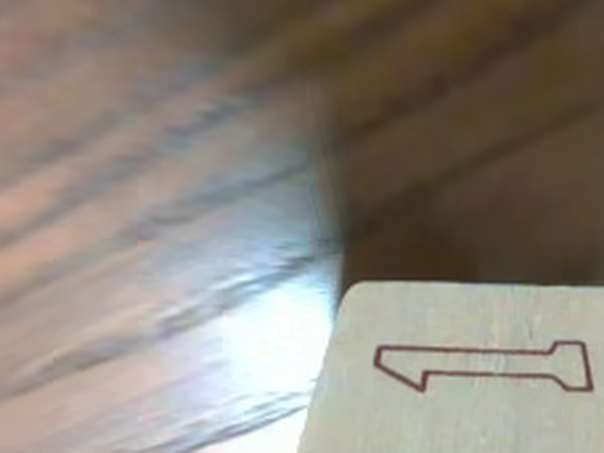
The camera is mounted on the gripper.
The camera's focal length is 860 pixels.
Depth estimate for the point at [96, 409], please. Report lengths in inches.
Roughly 4.7 inches from the viewpoint.
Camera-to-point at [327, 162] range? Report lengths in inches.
Approximately 3.8 inches.
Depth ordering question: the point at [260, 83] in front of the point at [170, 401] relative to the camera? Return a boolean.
True
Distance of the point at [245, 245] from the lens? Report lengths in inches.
Depth: 4.0 inches.
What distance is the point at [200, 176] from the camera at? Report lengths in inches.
It's about 3.9 inches away.
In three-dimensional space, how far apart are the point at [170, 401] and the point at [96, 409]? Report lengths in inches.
They're about 0.4 inches apart.
